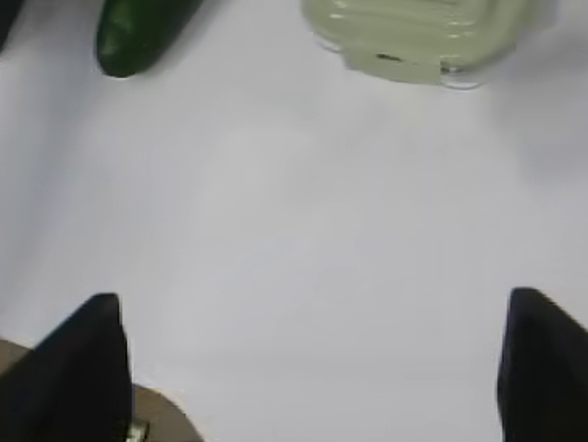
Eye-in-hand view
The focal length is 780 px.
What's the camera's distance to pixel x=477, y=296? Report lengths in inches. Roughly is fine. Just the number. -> 14
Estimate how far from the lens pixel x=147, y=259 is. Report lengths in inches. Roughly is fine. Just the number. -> 15
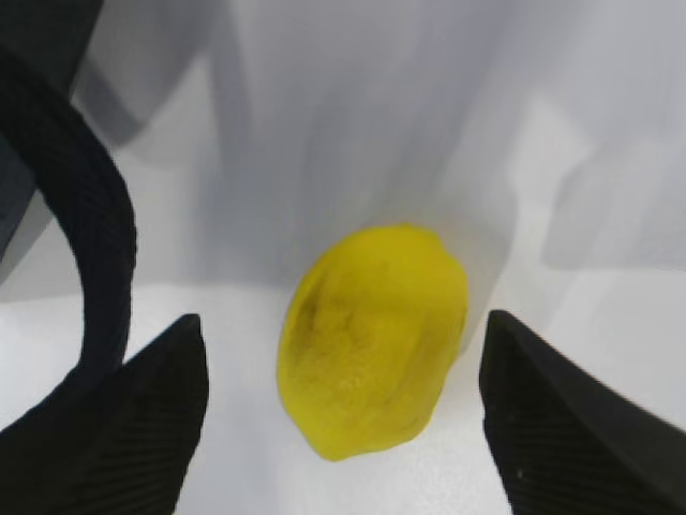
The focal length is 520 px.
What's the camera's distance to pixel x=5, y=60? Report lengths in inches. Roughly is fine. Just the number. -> 4
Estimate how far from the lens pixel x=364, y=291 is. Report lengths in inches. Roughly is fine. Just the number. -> 5
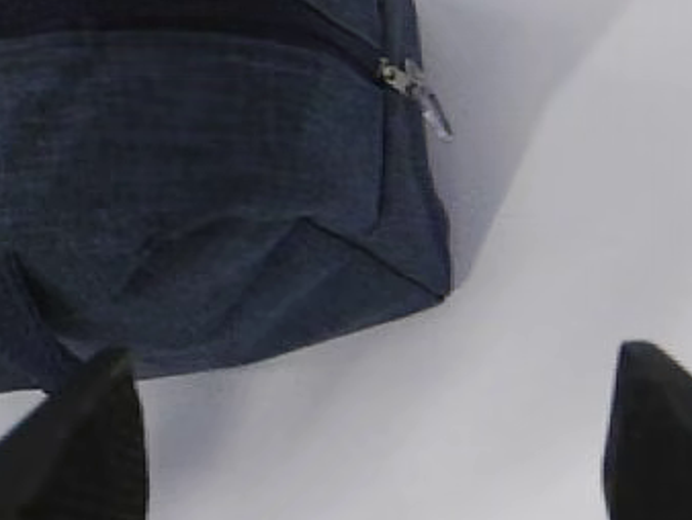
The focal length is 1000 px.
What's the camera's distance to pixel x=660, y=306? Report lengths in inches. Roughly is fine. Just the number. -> 13
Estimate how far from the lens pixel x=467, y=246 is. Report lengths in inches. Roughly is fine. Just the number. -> 14
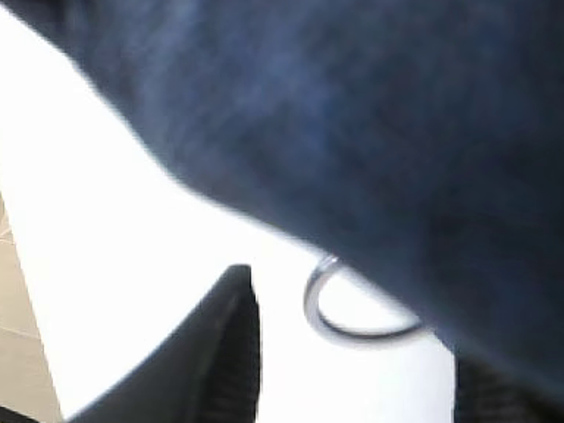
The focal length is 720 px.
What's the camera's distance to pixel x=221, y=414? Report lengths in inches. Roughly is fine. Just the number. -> 4
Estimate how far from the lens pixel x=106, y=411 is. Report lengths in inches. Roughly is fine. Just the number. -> 3
